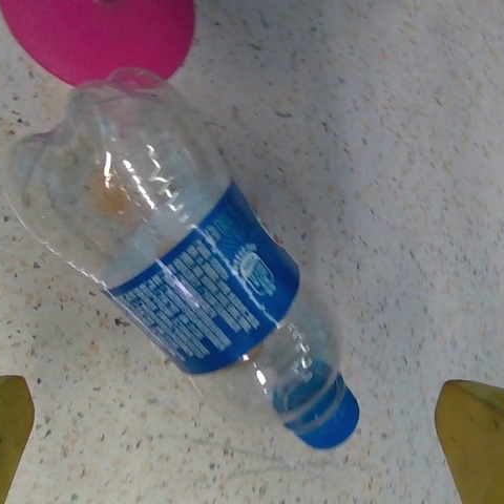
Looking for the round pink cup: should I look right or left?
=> left
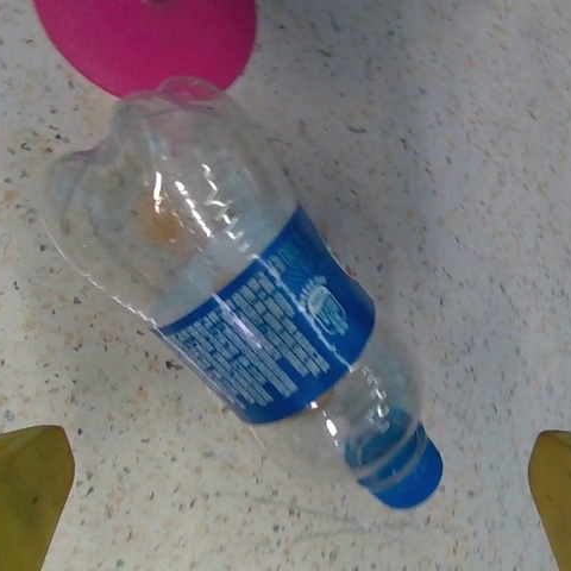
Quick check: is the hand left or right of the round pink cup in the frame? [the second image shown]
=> right
